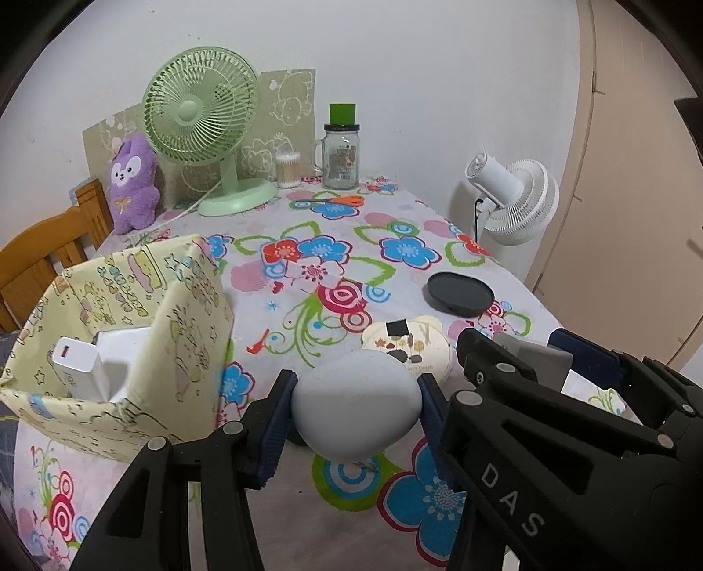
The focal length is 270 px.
Weighing pixel (446, 488) against pixel (473, 195) for camera distance, the nearer is pixel (446, 488).
Weighing pixel (471, 321) against pixel (394, 462) for camera distance, the nearer is pixel (394, 462).
Weighing pixel (238, 189) against pixel (380, 310) for camera distance, the nearer is pixel (380, 310).
The depth of pixel (472, 308) is 9.6 inches.
